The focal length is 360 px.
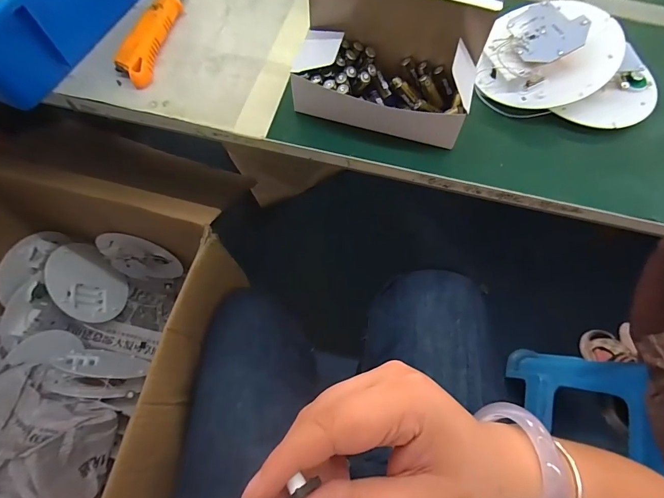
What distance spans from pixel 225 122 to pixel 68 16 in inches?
6.90

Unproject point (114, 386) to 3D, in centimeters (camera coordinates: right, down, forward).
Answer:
(-34.9, 22.3, 61.8)

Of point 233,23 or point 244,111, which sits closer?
point 244,111

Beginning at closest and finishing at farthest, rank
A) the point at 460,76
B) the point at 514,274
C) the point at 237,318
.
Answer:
the point at 460,76 < the point at 237,318 < the point at 514,274

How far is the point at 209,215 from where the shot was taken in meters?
0.501

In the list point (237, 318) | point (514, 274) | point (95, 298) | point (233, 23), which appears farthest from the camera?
point (514, 274)

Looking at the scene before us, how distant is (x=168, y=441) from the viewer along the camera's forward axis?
0.454 m

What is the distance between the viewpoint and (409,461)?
148 millimetres

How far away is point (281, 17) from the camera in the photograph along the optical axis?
1.418ft

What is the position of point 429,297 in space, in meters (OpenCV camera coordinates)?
(0.132, 0.064, 0.478)

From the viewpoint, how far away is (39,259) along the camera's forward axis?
2.165 ft

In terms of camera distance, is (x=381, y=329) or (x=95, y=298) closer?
(x=381, y=329)

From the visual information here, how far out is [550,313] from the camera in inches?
38.47

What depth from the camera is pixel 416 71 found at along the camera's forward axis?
364mm

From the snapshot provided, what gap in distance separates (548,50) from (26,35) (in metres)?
0.494

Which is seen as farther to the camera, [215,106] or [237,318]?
[237,318]

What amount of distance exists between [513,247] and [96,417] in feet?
3.354

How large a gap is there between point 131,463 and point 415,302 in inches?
14.52

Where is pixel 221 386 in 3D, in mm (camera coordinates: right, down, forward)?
(-136, 172, 469)

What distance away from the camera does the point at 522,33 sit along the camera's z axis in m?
0.371

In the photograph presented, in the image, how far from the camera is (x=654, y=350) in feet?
1.705

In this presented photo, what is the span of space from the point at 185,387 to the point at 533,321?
0.924 m

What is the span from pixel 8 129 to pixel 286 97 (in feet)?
3.347
